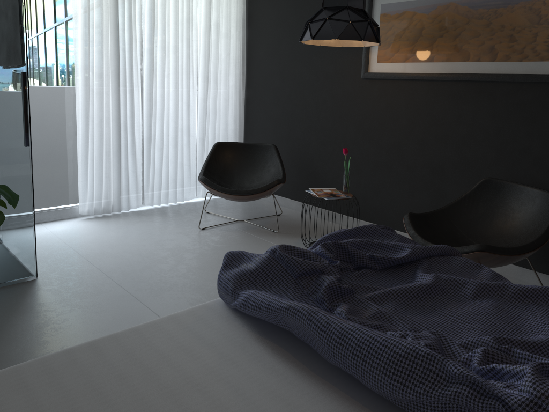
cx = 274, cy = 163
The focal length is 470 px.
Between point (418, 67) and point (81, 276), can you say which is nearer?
point (81, 276)

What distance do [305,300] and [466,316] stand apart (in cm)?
53

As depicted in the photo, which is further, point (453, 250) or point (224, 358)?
point (453, 250)

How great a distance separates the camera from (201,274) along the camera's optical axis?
3130mm

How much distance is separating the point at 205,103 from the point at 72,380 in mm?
3806

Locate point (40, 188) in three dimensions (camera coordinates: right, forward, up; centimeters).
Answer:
(-202, 409, -21)

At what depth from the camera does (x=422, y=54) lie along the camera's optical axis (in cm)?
362

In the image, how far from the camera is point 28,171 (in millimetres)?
2838

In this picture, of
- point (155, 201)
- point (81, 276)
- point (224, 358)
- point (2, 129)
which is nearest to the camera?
point (224, 358)

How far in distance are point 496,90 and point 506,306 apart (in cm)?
202

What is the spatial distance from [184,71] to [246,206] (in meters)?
1.51

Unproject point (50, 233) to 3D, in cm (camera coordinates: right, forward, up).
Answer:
(-181, 382, -56)

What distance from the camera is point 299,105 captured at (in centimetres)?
465

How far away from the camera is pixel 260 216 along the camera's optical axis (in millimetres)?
4531

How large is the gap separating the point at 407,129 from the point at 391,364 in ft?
9.33

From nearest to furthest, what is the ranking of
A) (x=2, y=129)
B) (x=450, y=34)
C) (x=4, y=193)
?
1. (x=4, y=193)
2. (x=2, y=129)
3. (x=450, y=34)

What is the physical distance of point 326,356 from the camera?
1325 mm

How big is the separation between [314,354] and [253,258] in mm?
441

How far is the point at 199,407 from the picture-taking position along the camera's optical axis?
1.21 meters

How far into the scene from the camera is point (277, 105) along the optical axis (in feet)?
16.0

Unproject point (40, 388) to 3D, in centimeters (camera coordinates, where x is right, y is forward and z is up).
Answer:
(-62, 126, -60)

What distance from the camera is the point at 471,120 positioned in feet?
11.1

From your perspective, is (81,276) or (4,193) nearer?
(4,193)
